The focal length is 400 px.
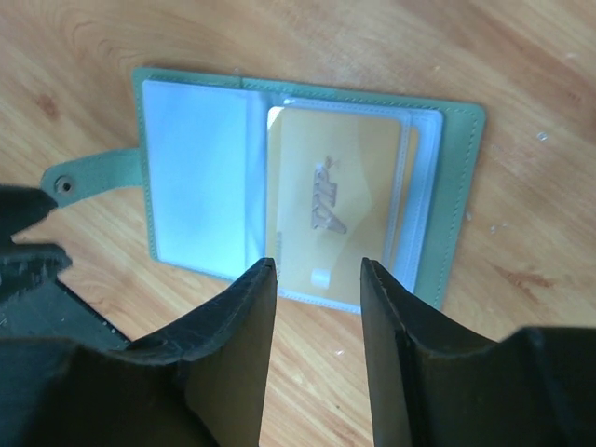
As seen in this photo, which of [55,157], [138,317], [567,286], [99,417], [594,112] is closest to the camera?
[99,417]

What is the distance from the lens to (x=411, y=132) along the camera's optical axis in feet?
0.507

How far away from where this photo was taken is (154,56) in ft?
0.634

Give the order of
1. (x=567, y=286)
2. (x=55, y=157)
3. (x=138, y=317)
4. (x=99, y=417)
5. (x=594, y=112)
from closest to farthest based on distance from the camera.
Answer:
(x=99, y=417) < (x=594, y=112) < (x=567, y=286) < (x=55, y=157) < (x=138, y=317)

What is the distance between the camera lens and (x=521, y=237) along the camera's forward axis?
0.514 ft

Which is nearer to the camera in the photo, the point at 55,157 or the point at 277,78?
the point at 277,78

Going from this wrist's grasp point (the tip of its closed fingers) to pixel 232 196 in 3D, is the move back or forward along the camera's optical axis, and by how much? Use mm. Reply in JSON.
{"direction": "forward", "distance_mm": 44}

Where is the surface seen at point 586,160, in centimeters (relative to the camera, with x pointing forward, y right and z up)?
(13.8, 10.4, 2.3)

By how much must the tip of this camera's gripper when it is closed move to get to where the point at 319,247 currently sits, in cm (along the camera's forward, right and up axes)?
(3.8, 0.9, 0.6)

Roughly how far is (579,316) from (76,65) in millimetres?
268

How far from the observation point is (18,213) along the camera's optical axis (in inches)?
6.12

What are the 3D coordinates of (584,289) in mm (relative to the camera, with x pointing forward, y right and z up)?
(154, 115, -26)

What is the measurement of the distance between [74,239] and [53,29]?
125 millimetres

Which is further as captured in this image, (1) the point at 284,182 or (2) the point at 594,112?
(1) the point at 284,182

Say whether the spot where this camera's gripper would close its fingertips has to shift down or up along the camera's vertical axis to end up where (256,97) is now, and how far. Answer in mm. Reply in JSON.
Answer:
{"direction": "up", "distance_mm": 72}

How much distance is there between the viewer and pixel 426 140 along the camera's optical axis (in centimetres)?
15.3

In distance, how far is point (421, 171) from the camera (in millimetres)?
158

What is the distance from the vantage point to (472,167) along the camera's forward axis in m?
0.152

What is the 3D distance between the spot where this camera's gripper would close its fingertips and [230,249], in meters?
0.069

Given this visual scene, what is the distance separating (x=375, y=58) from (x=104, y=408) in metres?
0.150

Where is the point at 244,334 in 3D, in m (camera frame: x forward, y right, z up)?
(0.090, -0.012, -0.025)

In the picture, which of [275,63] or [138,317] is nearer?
[275,63]

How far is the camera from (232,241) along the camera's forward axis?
0.205 m

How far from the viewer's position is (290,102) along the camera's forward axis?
16.9 cm

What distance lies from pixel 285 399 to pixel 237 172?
144 millimetres

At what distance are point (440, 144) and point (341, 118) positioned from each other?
0.041m

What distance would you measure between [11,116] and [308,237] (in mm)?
200
